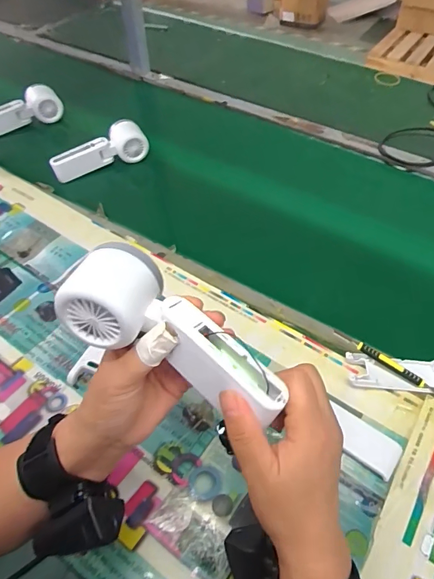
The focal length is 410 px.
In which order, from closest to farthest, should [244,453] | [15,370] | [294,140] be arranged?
1. [244,453]
2. [15,370]
3. [294,140]

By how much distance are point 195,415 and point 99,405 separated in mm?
174

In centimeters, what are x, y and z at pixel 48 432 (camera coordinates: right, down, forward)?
(-13.0, 11.2, 32.1)

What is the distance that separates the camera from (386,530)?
0.355 meters

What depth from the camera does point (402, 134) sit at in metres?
0.770

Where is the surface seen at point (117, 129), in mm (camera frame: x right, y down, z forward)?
(-172, -279, 730)

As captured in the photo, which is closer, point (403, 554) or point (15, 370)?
point (403, 554)

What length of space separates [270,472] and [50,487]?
18.0cm

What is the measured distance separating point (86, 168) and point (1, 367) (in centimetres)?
39.0

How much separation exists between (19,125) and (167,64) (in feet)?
1.372

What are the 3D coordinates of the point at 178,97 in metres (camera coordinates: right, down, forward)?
(-0.083, -0.423, 0.915)

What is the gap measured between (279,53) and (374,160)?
43.4cm

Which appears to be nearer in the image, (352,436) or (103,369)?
(103,369)

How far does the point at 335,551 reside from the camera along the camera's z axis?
244 millimetres

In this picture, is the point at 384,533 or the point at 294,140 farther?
the point at 294,140

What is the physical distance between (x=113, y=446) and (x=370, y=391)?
0.933ft

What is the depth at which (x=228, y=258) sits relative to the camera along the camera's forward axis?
0.678 metres

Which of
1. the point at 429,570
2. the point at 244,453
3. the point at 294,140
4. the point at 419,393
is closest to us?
the point at 244,453

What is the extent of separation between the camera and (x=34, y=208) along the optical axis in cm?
66.2

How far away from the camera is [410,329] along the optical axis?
0.543 metres

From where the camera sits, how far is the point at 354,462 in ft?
1.289

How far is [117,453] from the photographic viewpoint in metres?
0.316

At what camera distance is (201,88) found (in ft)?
2.995
